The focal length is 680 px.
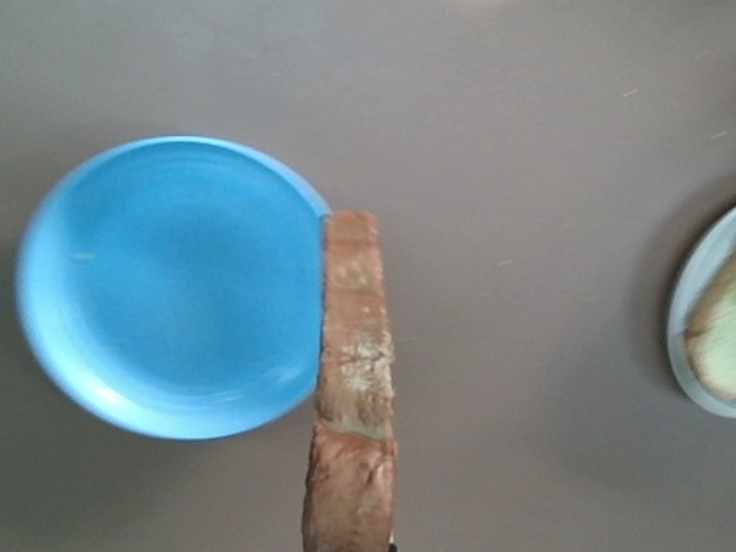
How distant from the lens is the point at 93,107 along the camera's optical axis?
41.5 cm

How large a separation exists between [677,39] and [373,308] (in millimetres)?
425

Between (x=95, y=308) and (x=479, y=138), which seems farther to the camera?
(x=479, y=138)

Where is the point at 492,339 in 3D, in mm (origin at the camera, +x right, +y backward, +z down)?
(95, -516, 49)

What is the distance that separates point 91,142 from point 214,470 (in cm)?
24.1

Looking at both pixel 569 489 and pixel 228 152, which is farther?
pixel 569 489

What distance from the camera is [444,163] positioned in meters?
0.472

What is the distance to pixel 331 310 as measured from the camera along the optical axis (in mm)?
166

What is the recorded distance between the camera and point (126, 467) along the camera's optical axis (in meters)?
0.477

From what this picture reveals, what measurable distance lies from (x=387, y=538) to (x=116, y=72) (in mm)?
365

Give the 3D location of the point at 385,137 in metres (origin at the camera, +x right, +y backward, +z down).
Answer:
(0.012, -0.458, -0.092)

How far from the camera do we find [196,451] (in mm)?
486

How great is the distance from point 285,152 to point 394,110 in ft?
0.251

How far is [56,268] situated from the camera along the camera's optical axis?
16.58 inches

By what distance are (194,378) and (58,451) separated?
4.23 inches

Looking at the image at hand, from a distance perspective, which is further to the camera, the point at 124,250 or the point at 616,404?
the point at 616,404

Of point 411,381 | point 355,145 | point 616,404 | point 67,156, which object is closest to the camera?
point 67,156

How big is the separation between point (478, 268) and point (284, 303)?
14.4cm

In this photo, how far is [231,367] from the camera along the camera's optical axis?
46.6cm

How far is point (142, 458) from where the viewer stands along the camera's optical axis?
47.8cm

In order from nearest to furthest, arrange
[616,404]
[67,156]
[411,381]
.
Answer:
[67,156] < [411,381] < [616,404]

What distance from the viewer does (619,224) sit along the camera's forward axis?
515mm

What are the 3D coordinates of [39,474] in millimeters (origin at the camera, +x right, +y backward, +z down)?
(-227, -464, 137)
